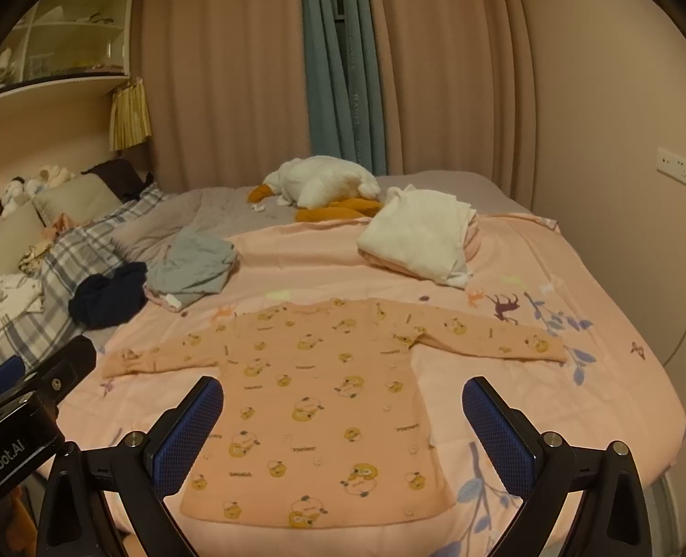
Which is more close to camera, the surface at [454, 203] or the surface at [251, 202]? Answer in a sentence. Checking the surface at [454, 203] against the surface at [251, 202], the one with less depth is the surface at [454, 203].
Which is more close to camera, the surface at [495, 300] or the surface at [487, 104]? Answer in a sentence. Checking the surface at [495, 300] against the surface at [487, 104], the one with less depth is the surface at [495, 300].
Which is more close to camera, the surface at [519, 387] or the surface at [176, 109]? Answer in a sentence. Checking the surface at [519, 387] against the surface at [176, 109], the one with less depth is the surface at [519, 387].
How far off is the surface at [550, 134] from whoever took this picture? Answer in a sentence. Looking through the camera, the surface at [550, 134] is about 111.4 centimetres away.
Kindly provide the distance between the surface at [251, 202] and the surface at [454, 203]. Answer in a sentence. The actual distance between the surface at [251, 202] and the surface at [454, 203] is close to 90.0 centimetres.
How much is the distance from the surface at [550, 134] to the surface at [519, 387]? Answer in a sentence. The surface at [550, 134] and the surface at [519, 387] sit about 150.1 centimetres from each other.
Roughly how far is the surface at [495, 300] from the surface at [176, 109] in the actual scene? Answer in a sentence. The estimated distance from the surface at [176, 109] to the surface at [495, 300] is 177.4 centimetres.
